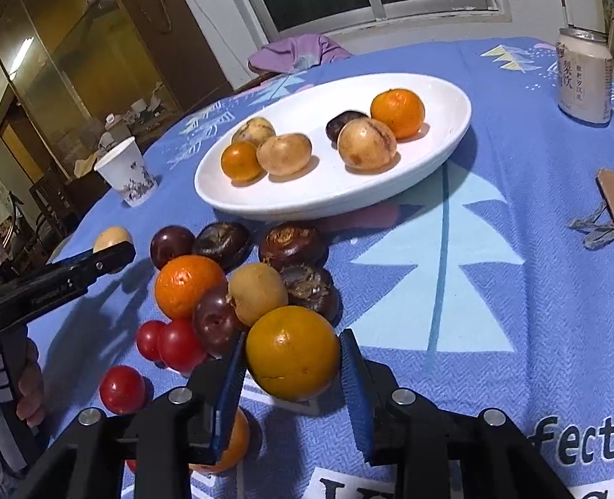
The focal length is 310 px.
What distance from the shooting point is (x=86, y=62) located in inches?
41.05

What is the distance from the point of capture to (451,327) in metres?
0.133

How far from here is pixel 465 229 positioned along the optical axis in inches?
6.67

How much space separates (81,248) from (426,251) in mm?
436

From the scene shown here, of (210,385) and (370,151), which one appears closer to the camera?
(210,385)

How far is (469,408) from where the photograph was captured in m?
0.103

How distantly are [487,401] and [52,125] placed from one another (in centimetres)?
219.7

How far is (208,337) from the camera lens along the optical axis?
0.145 metres

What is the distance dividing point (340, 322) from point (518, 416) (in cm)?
10.2

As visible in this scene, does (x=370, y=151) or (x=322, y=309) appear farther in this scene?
(x=370, y=151)

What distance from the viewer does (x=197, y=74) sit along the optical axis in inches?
47.29

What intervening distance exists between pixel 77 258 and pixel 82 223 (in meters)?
0.326

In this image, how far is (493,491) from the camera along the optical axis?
0.043m

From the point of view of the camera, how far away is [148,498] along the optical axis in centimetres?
4.0

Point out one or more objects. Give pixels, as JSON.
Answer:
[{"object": "oval ceramic dish", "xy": [453, 117]}, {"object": "glass-fronted wooden cabinet", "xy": [80, 47]}]

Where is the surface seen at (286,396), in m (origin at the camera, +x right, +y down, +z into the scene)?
(-0.007, 0.056, 0.109)

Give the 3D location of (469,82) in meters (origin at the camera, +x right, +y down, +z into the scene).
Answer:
(0.208, -0.212, 0.313)

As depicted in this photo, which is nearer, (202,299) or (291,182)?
(202,299)
